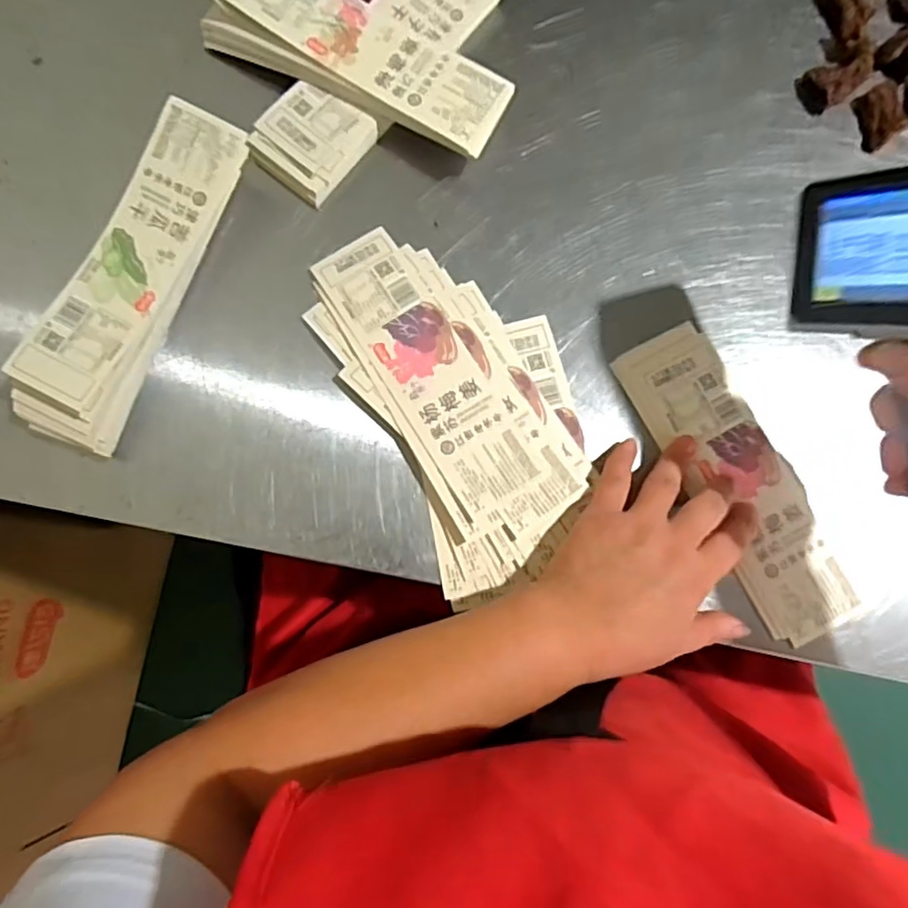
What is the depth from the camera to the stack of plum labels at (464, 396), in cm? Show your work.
Edges: (367, 231), (537, 571)
True size across the view ≈ 22.0 cm
Size in pixels = √((537 − 367)² + (571 − 231)²) = 380 px
Focal length ≈ 630 px
Depth = focal length × true size / size in pixels = 630 × 22.0 / 380 = 36.5 cm
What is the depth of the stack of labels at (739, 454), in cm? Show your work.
Edges: (651, 337), (829, 632)
True size across the view ≈ 20.1 cm
Size in pixels = √((829 − 651)² + (632 − 337)²) = 345 px
Depth = focal length × true size / size in pixels = 630 × 20.1 / 345 = 36.7 cm
